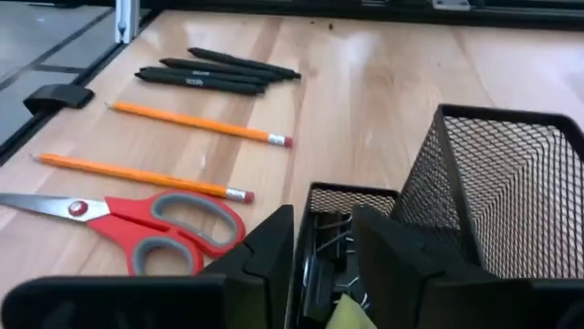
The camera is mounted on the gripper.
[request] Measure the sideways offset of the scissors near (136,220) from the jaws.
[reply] 11.4 centimeters to the left.
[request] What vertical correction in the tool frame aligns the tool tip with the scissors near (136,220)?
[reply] 4.5 centimeters down.
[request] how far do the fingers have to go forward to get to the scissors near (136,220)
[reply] 7.1 centimeters.
